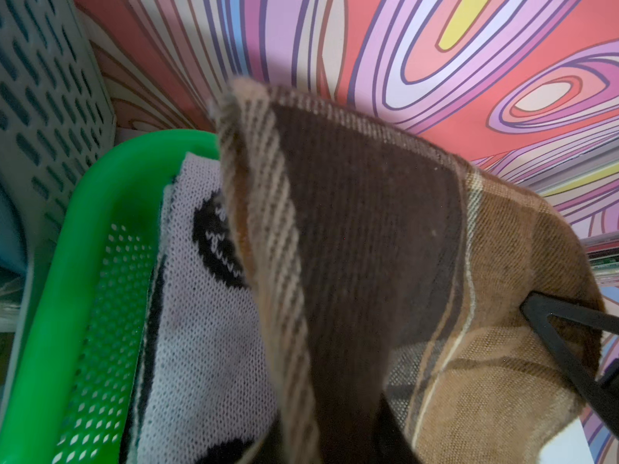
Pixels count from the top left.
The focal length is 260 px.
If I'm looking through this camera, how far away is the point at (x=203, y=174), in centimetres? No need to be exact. About 18 centimetres.
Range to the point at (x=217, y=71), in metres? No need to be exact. The camera is 0.25 metres from the point at (x=217, y=71).
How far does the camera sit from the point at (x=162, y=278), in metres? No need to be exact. The camera is 0.15 metres from the point at (x=162, y=278).
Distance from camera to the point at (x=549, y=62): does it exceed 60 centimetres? nope
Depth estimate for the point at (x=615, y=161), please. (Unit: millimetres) Its depth is about 418 millimetres.
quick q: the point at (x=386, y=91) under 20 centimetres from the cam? nope
